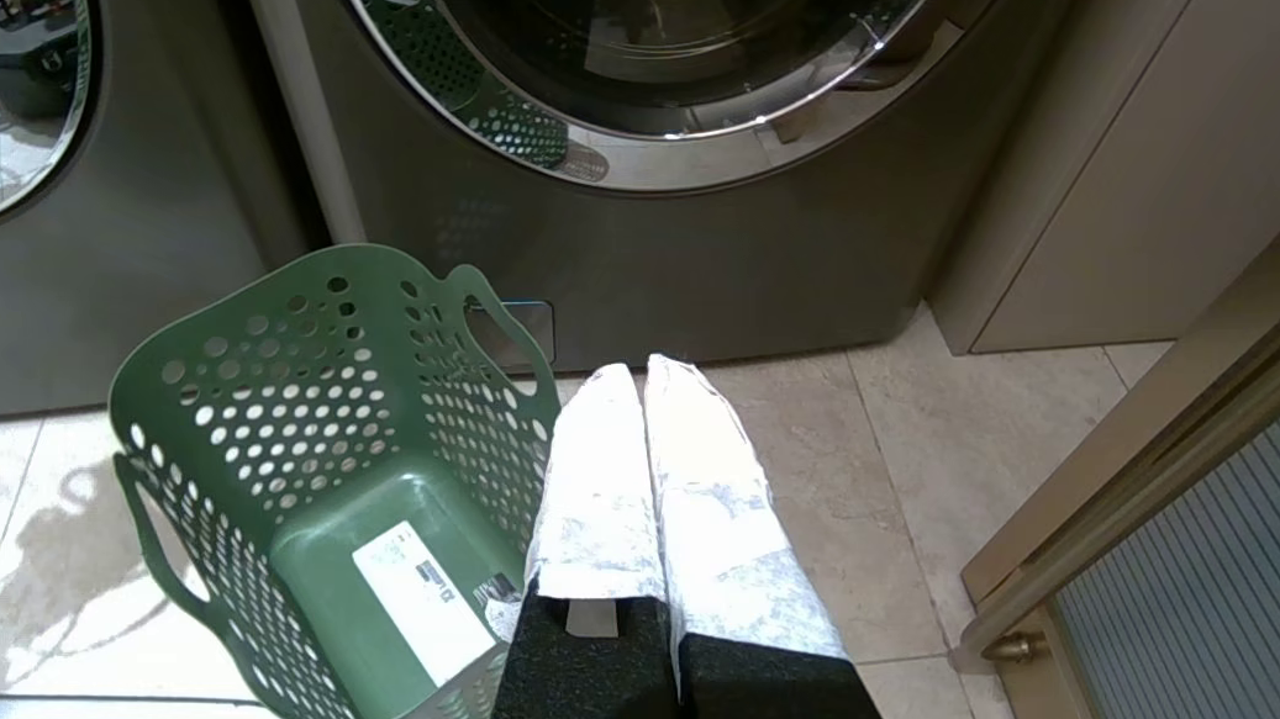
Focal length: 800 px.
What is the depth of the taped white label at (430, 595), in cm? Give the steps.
Actual size ≈ 6.9 cm
Opposite edges: (393, 621), (451, 581)
Apparent size = √((451 - 393)² + (621 - 581)²) = 70 px
Depth = focal length · actual size / apparent size = 800 · 6.9 / 70 = 78.9 cm
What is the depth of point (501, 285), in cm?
82.9
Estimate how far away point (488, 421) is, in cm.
71.4
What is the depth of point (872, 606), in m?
0.798
